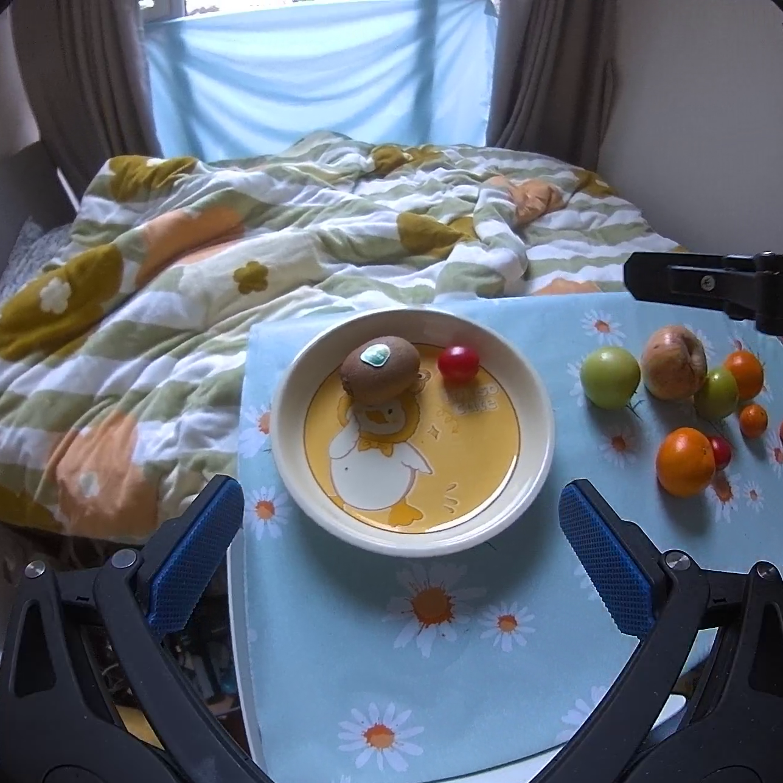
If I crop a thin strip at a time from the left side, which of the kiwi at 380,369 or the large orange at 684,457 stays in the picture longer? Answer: the large orange
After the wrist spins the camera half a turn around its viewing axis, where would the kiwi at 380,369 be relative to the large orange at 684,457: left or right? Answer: right
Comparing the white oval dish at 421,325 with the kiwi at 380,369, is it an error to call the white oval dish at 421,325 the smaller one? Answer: yes
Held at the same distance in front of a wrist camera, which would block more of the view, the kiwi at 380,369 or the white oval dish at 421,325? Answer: the white oval dish
